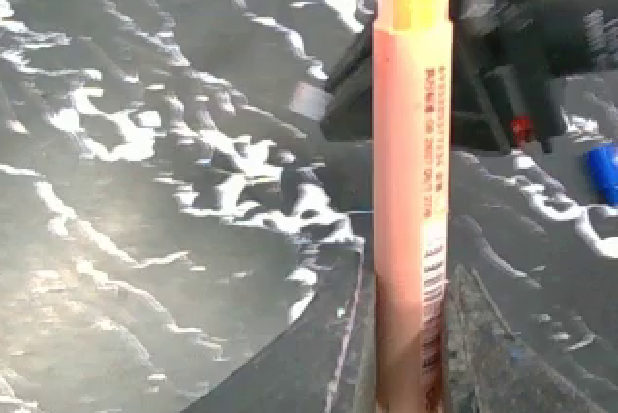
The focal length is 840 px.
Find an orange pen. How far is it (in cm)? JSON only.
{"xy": [409, 22], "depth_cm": 10.7}
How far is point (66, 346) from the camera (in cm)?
32.6
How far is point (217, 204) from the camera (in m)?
0.370
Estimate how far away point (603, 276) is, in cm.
44.8
